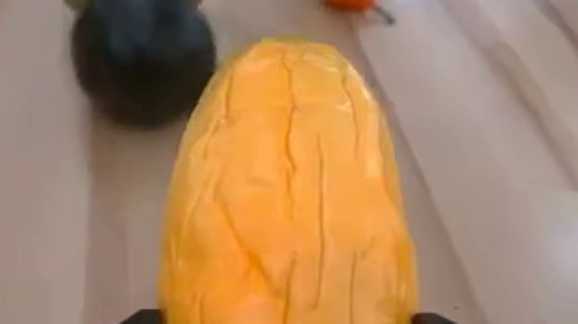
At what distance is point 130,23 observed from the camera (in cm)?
22.6

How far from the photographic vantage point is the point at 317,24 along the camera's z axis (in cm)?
33.9

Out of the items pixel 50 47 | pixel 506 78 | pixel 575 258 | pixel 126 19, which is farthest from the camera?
pixel 506 78

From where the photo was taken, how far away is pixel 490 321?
215 millimetres

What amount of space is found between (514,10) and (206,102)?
0.329 meters

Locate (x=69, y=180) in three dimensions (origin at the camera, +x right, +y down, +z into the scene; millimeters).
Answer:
(-83, 7, 222)

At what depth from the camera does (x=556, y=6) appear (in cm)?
41.7

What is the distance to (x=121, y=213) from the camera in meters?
0.215

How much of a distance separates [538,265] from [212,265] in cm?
18.2

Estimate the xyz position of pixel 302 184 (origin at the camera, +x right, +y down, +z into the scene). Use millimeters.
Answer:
(2, 4, 103)

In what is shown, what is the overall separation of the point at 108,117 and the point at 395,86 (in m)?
0.143

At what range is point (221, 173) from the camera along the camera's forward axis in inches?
4.17

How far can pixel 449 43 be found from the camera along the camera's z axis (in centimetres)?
35.3

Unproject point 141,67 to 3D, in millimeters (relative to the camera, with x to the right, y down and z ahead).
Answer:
(-55, -35, 226)

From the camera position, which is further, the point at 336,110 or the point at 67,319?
the point at 67,319

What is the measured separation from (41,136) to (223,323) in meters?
0.172

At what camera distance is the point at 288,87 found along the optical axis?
4.60 inches

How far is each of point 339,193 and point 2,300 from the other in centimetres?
13.0

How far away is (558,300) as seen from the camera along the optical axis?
22.8cm

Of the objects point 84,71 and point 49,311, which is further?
point 84,71

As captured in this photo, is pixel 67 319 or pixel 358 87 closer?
pixel 358 87

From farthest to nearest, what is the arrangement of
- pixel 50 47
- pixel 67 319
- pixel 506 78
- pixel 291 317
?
1. pixel 506 78
2. pixel 50 47
3. pixel 67 319
4. pixel 291 317

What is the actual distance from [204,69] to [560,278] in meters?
0.161
